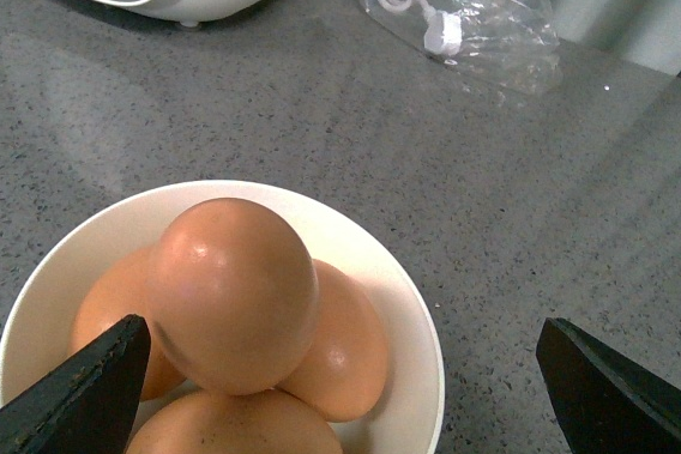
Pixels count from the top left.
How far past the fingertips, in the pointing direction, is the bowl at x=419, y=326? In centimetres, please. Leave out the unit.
3.5

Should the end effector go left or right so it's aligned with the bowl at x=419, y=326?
right

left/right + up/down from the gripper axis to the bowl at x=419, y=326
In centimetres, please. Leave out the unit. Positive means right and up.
[2.9, -3.0]

